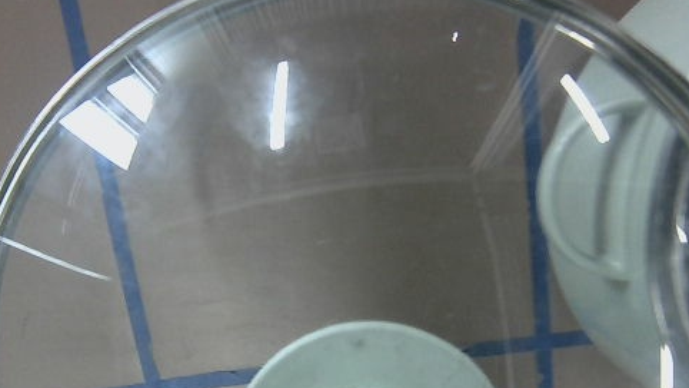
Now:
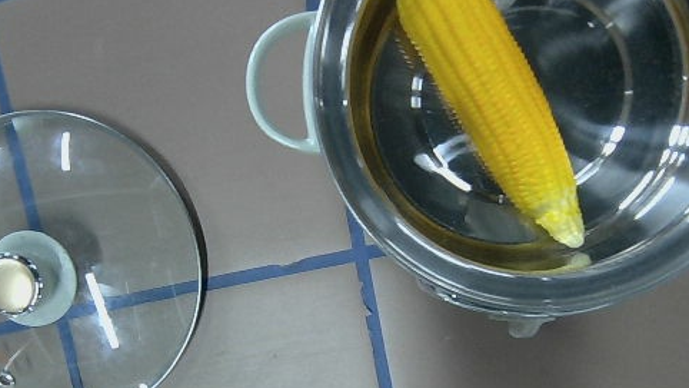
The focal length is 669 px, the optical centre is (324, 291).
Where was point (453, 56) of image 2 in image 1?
out of view
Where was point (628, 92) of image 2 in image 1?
out of view
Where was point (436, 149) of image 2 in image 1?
out of view
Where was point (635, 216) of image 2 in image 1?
out of view
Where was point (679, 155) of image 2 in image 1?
out of view
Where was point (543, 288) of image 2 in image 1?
out of view
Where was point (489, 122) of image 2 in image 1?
out of view
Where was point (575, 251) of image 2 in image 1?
out of view
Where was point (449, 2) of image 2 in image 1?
out of view
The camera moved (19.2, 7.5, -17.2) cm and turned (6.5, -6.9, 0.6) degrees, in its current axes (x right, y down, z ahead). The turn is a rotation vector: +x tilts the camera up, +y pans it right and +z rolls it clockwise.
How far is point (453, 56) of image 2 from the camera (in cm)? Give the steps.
Same point in image 1: out of view, so can't triangulate
Estimated depth: about 36.5 cm
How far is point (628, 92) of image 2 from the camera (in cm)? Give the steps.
Same point in image 1: out of view, so can't triangulate
Estimated depth: about 41.4 cm
